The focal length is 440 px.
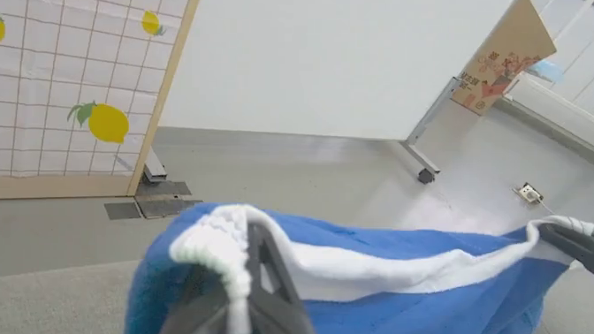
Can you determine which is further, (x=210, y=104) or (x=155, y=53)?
(x=210, y=104)

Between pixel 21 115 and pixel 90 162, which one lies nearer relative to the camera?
pixel 21 115

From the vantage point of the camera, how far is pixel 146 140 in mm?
857

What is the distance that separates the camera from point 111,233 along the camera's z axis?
84.4 centimetres

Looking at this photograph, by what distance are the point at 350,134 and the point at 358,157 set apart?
0.454ft

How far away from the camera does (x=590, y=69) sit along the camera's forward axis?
315.9 cm

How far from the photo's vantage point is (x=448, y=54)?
151.1cm

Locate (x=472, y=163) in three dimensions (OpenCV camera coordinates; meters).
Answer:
(0.790, -0.014, 2.138)

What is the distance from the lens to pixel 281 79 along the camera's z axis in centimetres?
118.6

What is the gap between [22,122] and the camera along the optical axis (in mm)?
684

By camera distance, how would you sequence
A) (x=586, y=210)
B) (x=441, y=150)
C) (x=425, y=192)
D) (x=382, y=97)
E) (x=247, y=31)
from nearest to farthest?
(x=247, y=31) < (x=382, y=97) < (x=425, y=192) < (x=441, y=150) < (x=586, y=210)

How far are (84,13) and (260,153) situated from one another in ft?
2.563

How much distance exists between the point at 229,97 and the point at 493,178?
4.736 ft

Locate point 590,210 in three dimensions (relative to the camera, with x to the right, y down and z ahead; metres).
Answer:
(1.438, 0.224, 2.357)

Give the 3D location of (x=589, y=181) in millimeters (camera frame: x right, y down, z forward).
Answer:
(1686, 94, 2789)

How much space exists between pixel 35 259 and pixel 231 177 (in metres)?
0.582

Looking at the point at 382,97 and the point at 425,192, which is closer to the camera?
the point at 382,97

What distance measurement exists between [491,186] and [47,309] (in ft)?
6.519

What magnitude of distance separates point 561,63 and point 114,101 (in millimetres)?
3228

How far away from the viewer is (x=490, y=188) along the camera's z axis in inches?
78.54

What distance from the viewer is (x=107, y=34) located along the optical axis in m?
0.674

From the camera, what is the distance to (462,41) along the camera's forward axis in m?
1.505

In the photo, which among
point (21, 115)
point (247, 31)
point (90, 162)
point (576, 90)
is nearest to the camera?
point (21, 115)
